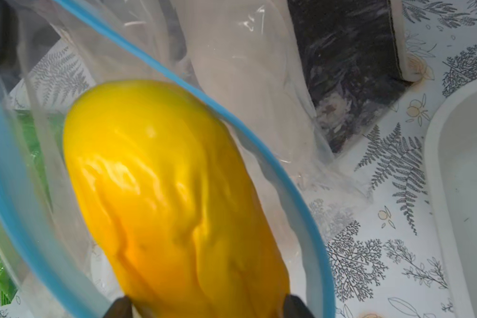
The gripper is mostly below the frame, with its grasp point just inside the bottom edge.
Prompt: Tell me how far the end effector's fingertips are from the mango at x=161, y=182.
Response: 43 millimeters

